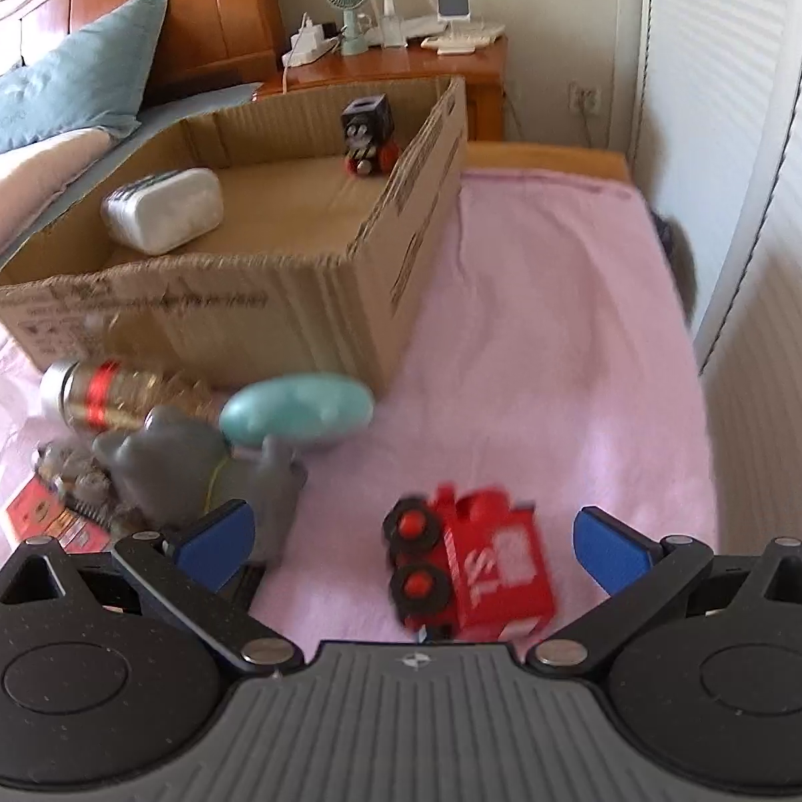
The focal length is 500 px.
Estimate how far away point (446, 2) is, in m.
0.75
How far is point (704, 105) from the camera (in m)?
0.59
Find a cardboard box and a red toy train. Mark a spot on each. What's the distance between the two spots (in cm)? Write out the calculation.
Cardboard box: at (315, 270), depth ≈ 15.8 cm
Red toy train: at (471, 577), depth ≈ 13.9 cm
Difference in the image plane ≈ 10.7 cm
Depth difference = 15.8 - 13.9 = 1.9 cm
Total distance = √(difference in the image plane² + depth difference²) = √(10.7² + 1.9²) = 10.9 cm
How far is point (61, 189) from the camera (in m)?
0.70
